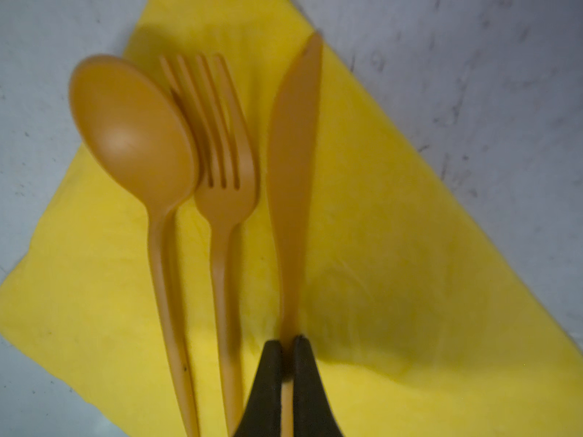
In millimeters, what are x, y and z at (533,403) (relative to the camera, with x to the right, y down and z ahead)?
(83, 60, 89)

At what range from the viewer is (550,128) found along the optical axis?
0.07m

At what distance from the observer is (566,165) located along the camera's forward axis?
67 millimetres

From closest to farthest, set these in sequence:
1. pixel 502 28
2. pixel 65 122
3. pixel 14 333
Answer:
pixel 502 28, pixel 65 122, pixel 14 333

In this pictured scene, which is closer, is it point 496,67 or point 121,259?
point 496,67

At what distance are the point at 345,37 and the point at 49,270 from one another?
0.15 meters

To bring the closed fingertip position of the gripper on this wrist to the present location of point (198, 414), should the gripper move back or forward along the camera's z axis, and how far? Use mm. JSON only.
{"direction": "forward", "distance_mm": 28}

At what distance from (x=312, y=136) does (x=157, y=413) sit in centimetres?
15.4

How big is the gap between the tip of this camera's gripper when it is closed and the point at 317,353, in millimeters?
15

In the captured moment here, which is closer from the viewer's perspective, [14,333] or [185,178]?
[185,178]

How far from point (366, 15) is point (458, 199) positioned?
2.16 inches

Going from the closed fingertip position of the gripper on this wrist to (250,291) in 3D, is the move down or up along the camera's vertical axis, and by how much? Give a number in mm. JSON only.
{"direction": "up", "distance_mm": 21}

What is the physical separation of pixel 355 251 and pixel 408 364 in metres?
0.05

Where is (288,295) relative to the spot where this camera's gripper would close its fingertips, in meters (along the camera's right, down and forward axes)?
(0.002, -0.021, -0.004)

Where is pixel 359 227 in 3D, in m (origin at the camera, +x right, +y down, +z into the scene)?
(0.022, 0.003, 0.081)

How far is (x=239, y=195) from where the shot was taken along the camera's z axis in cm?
8.1

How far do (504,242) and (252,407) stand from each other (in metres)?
0.09

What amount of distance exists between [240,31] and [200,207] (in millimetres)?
52

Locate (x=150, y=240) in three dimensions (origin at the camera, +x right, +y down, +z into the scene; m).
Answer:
(-0.053, 0.008, 0.091)

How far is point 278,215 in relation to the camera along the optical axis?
83mm

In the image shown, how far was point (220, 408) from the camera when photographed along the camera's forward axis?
0.12 meters

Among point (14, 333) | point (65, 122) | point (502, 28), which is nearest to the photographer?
point (502, 28)

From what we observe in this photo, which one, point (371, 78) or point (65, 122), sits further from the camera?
point (65, 122)

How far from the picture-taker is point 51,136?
0.304 ft

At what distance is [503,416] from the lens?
9.3 cm

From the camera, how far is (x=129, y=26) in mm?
75

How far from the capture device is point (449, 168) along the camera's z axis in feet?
0.24
